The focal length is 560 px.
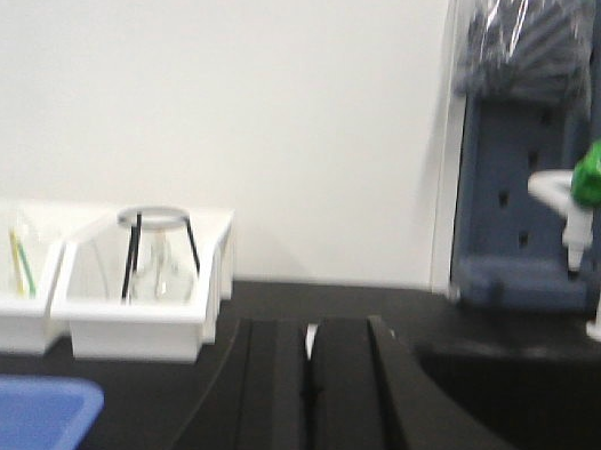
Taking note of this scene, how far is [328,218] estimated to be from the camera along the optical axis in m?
0.848

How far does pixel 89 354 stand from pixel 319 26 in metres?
0.514

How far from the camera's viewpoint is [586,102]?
708 millimetres

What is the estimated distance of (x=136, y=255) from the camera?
637 millimetres

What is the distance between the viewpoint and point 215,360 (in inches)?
23.93

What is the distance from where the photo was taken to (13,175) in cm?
85.2

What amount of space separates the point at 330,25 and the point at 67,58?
37.5cm

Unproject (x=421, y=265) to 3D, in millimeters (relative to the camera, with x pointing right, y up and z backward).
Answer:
(183, -62, -858)

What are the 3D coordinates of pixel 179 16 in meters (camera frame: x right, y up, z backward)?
(-0.168, 0.291, -0.788)

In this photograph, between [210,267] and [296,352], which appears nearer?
[296,352]

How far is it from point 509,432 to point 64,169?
69.7 cm

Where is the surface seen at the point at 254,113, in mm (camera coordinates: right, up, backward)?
(-67, 161, -816)

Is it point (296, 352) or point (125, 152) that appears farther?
point (125, 152)

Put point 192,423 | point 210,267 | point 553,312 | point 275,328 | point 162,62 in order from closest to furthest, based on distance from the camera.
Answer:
point 192,423 → point 275,328 → point 210,267 → point 553,312 → point 162,62

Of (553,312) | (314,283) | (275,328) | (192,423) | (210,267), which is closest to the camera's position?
(192,423)

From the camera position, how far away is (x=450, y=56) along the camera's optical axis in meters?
0.784

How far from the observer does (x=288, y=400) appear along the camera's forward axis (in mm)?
88

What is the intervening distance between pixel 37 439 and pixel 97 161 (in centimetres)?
47.0

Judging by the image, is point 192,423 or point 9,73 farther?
point 9,73

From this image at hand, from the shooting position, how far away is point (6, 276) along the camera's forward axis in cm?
66.9

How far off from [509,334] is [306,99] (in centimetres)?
41.4

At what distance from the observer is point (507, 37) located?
696 millimetres

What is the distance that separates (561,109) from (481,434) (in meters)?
0.786
